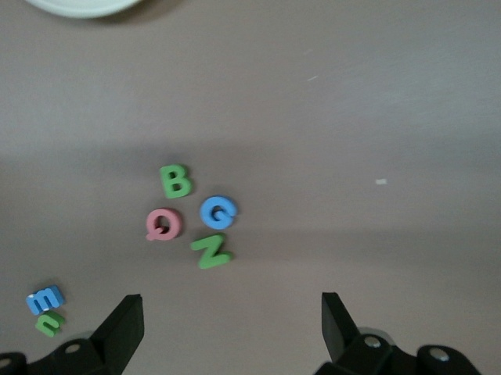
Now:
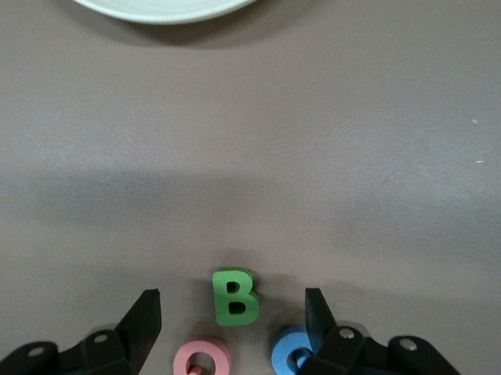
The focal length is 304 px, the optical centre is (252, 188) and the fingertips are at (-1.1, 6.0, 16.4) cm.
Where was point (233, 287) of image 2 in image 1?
[173, 174]
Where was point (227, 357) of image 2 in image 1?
[175, 216]
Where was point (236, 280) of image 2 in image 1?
[174, 170]
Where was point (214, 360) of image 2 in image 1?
[170, 221]
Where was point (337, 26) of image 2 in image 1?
out of view
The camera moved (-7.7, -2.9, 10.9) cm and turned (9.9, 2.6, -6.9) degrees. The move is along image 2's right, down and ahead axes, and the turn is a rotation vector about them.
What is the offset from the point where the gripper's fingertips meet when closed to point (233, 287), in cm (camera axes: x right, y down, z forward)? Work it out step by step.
Match in image 1: (173, 174)
Lens distortion: small
Corrected for the turn = (173, 174) rotated by (-9.9, -2.6, 6.9) degrees = (157, 216)
Parallax in x = 157 − 233 = -76 px
Pixels from centre = 157 − 252 = -95 px
Depth = (focal length × move right − pixels from centre × move ahead) / parallax = (304 × (-7.7) − (-95) × 10.9) / (-76) = (-2340.8 − (-1035.5)) / (-76) = -1305.3 / (-76) = 17.2 cm
Right of the camera = (x − centre x) × depth / focal length = (233 − 252) × 17.2 / 304 = -1.1 cm
Down from the camera = (y − centre y) × depth / focal length = (287 − 188) × 17.2 / 304 = 5.6 cm
Offset = (right, down, depth) − fingertips = (-1.1, 5.6, 17.2) − (-1.1, 6.0, 16.4) = (0.0, -0.4, 0.8) cm
Between the fingers? maybe
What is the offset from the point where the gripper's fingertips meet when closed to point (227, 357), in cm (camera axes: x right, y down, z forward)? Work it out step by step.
Match in image 1: (175, 216)
Lens distortion: small
Corrected for the turn = (175, 216) rotated by (-9.9, -2.6, 6.9) degrees = (151, 260)
Parallax in y = 260 − 357 = -97 px
Pixels from centre = 260 − 188 = 72 px
Depth = (focal length × move down − pixels from centre × move ahead) / parallax = (304 × (-2.9) − 72 × 10.9) / (-97) = (-881.6 − 784.8) / (-97) = -1666.4 / (-97) = 17.2 cm
Right of the camera = (x − centre x) × depth / focal length = (227 − 252) × 17.2 / 304 = -1.4 cm
Down from the camera = (y − centre y) × depth / focal length = (357 − 188) × 17.2 / 304 = 9.6 cm
Offset = (right, down, depth) − fingertips = (-1.4, 9.6, 17.2) − (-1.1, 6.0, 16.4) = (-0.3, 3.6, 0.8) cm
Between the fingers? no
